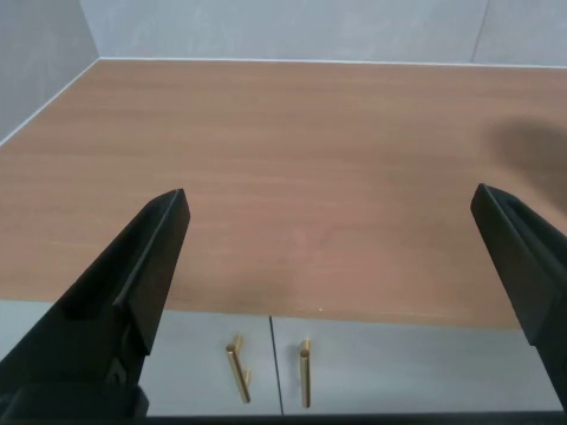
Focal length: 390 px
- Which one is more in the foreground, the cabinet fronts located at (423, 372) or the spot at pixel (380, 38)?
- The cabinet fronts located at (423, 372)
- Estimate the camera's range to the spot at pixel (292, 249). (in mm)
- About 434 mm
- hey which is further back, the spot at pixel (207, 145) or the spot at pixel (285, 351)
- The spot at pixel (207, 145)
